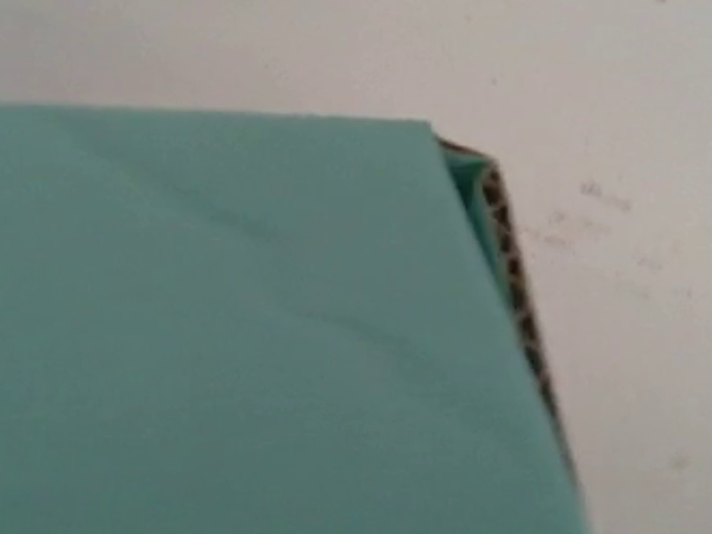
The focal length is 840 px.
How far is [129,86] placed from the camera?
0.862 feet

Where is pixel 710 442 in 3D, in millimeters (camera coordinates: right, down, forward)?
(116, 58, 275)

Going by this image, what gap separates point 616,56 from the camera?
1.115 ft

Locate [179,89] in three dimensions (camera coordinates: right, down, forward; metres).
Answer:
(-0.057, -0.057, 0.268)

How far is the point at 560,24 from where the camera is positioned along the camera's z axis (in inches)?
13.29

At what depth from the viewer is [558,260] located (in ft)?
0.944

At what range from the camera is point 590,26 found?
34.2 centimetres

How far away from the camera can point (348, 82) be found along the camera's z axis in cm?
29.1

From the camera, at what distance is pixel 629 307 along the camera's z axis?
28.9 cm

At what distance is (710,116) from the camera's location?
0.342 m

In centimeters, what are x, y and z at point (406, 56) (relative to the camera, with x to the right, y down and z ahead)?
(1.8, -7.5, 30.5)

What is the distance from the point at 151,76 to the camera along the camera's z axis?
10.52 inches
